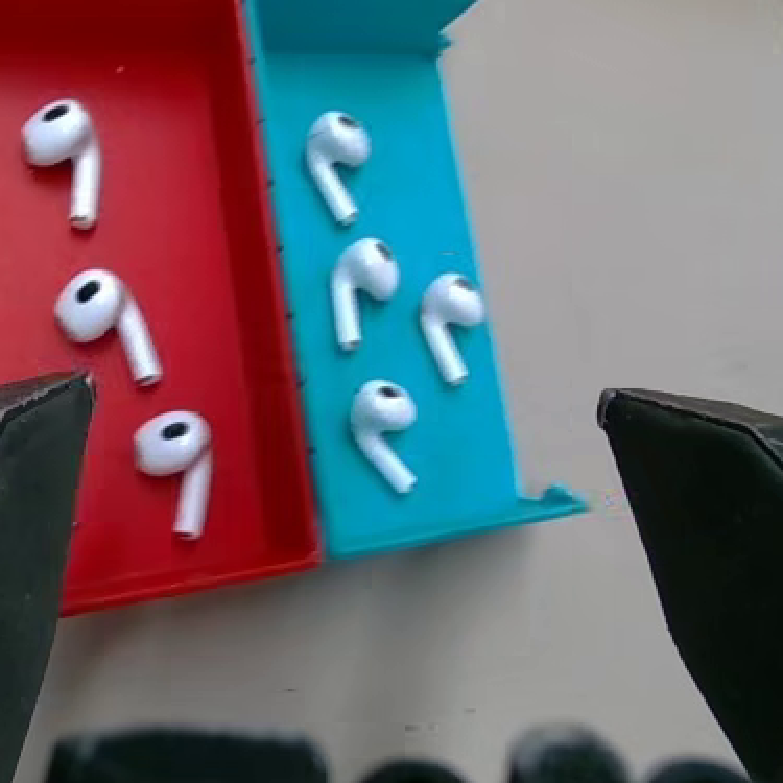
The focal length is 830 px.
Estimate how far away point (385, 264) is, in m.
0.223
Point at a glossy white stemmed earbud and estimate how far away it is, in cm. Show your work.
Position in the image: (92, 303)
Opposite edges: (66, 288), (154, 349)
Size in pixels = sqrt((154 - 66)^2 + (349 - 288)^2) = 107 px
True size ≈ 2.5 cm
Distance from the camera = focal length * true size / size in pixels = 830 * 2.5 / 107 = 19.4 cm
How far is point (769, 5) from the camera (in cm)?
32.4
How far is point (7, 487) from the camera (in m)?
0.073
